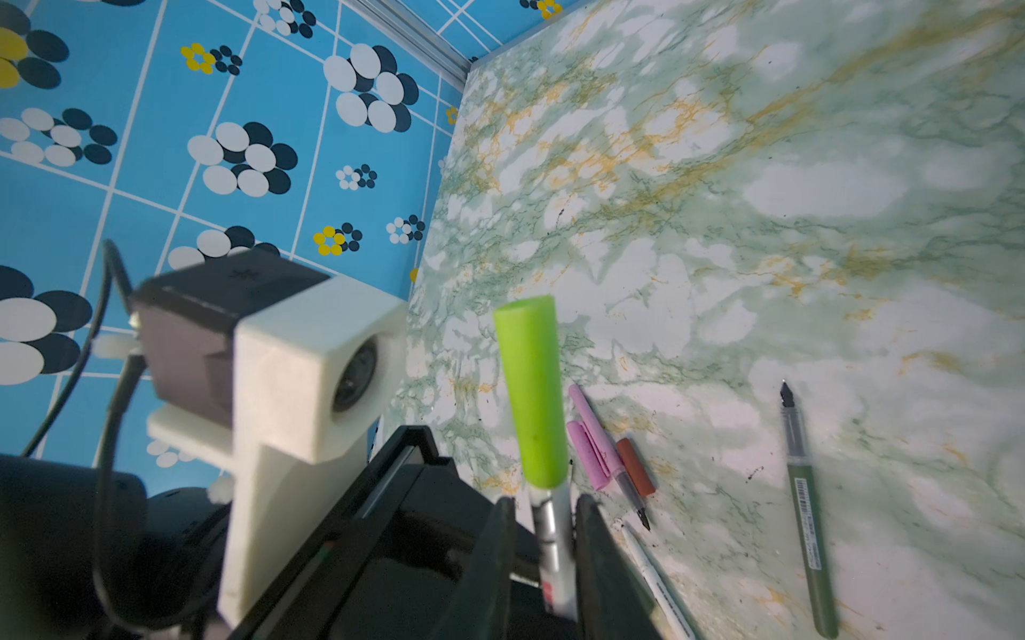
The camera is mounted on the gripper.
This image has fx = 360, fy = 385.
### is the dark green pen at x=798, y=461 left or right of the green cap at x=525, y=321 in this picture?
right

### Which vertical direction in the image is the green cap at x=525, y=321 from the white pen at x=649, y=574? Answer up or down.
up

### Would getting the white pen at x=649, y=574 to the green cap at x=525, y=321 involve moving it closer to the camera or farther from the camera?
closer

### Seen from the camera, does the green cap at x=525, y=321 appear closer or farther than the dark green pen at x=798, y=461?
closer

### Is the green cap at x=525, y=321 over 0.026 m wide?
No.

